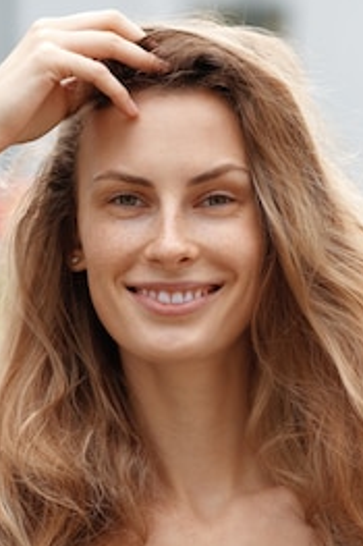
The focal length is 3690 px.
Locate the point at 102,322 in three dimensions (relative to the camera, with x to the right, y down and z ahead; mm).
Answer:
(-81, 51, 3802)

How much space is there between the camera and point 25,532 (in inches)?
143

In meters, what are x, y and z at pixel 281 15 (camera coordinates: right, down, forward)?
(0.80, -2.06, 29.71)

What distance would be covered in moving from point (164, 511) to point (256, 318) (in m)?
0.24

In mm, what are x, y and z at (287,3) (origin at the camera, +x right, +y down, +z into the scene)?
(852, -2171, 29840)

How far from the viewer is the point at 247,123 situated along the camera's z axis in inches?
144

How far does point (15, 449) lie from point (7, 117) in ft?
1.09

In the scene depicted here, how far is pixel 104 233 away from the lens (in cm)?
361

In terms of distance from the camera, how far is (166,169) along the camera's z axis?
3.58 metres

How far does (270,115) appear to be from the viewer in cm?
366

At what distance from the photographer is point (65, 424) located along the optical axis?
12.5ft

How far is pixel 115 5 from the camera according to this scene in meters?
29.7

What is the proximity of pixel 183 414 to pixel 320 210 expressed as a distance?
0.25 m

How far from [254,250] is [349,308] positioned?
208 millimetres

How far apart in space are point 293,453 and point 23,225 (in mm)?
381

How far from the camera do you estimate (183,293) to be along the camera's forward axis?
11.8ft

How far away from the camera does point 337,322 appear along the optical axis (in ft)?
12.5

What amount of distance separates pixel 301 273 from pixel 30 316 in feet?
1.06
